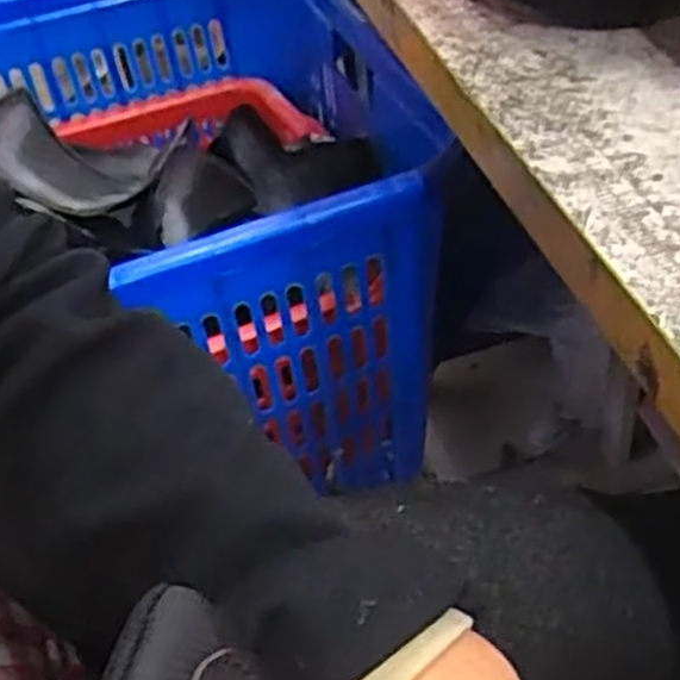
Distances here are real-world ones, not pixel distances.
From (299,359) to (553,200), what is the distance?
324 mm

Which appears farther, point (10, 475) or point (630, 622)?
point (630, 622)

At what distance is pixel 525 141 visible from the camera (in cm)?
43.5

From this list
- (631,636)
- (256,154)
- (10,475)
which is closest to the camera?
(10,475)

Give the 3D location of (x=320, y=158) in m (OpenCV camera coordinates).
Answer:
(-0.016, -0.162, 0.840)

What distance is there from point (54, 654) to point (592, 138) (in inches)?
12.59

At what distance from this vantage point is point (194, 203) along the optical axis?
80.7cm

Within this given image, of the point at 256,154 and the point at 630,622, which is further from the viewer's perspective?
the point at 256,154

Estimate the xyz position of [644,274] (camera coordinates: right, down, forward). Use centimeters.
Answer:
(12.1, -2.6, 35.9)

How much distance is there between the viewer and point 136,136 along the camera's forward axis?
101.7 centimetres

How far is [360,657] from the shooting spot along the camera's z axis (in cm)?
24.2

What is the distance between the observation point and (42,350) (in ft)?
0.914

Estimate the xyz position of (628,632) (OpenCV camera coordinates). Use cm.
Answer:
(12.7, 13.0, 39.5)

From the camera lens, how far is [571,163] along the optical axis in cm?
41.8

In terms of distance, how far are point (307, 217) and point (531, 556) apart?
276mm

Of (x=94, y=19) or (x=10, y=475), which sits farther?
(x=94, y=19)

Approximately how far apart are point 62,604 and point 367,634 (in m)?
0.099

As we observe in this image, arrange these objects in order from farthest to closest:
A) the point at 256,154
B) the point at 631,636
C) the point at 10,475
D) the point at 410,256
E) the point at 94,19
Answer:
the point at 94,19, the point at 256,154, the point at 410,256, the point at 631,636, the point at 10,475

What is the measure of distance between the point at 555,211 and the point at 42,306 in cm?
23.0

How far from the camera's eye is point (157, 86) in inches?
39.86

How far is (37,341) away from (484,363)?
3.859ft

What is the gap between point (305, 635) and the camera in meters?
0.241

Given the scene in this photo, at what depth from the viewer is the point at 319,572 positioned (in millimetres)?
253
